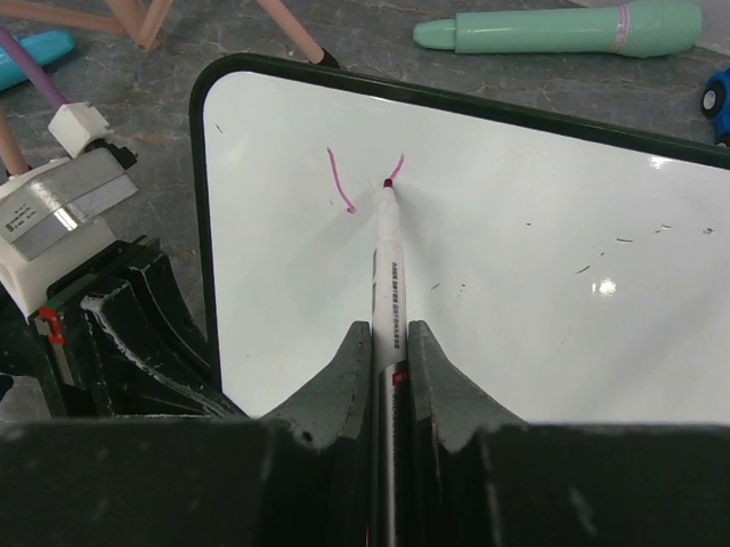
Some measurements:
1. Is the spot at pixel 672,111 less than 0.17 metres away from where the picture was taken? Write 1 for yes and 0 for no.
0
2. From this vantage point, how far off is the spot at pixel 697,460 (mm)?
approximately 31 millimetres
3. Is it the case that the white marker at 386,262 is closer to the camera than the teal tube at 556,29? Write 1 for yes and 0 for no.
1
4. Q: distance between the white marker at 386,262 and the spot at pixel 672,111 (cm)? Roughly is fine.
approximately 40 centimetres
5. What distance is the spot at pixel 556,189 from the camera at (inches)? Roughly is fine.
approximately 7 inches
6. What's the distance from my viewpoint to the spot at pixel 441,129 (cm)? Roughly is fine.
approximately 17 centimetres
